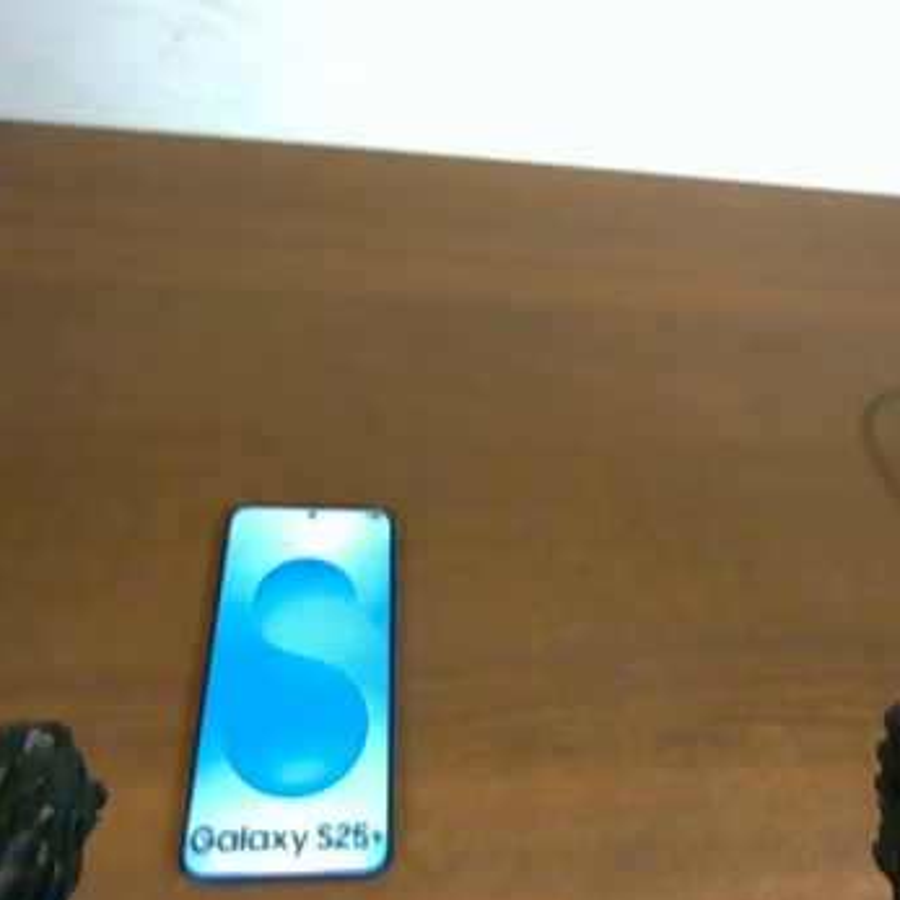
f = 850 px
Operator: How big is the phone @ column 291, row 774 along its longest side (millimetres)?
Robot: Measured end to end, the phone @ column 291, row 774 is approximately 155 mm.
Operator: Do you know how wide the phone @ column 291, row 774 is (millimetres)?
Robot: From the image, the width of the phone @ column 291, row 774 is estimated at 74 mm.
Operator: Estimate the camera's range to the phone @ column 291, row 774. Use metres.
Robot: Along the camera's viewing axis, the phone @ column 291, row 774 is 0.317 m out.
